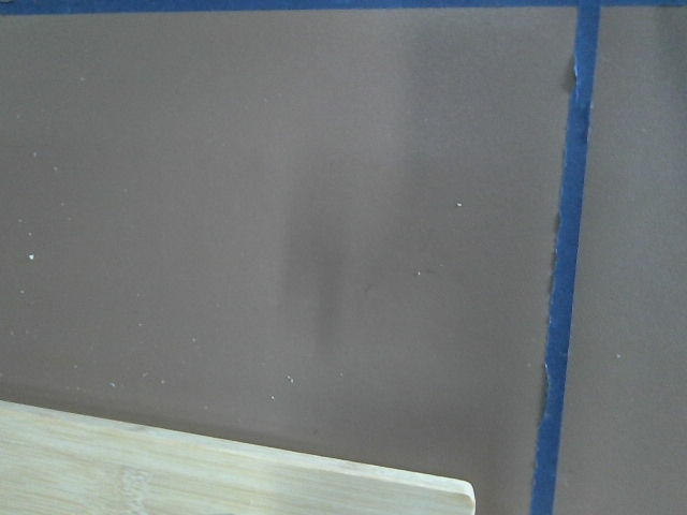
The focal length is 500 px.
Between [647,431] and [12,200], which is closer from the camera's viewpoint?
[647,431]

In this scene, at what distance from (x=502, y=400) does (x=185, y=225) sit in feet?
0.622

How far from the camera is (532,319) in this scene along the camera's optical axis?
23.7 cm

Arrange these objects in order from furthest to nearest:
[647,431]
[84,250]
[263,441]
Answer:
[84,250], [263,441], [647,431]

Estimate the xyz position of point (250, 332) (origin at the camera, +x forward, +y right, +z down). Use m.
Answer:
(0.266, -0.051, 0.041)

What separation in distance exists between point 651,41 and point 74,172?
31.2 centimetres

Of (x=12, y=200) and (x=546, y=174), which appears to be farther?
(x=12, y=200)

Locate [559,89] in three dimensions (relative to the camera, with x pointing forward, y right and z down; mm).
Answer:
(237, 103, -79)

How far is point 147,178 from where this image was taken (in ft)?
0.924

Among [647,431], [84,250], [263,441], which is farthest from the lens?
[84,250]

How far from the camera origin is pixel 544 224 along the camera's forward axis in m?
0.237

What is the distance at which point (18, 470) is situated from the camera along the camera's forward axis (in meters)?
0.276

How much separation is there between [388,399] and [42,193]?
0.774 feet

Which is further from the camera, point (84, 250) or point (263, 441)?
point (84, 250)

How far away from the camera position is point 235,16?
27.3cm

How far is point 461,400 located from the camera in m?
0.242

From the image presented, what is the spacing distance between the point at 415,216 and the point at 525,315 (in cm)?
7.1

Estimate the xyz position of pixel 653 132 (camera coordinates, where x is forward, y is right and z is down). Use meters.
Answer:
(0.228, 0.142, -0.057)

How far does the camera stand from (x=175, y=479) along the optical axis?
10.15 inches

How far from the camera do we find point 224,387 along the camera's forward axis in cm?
26.8

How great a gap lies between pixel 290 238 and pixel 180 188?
70 millimetres

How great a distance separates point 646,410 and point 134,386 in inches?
10.30

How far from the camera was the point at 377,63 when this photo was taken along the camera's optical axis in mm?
256
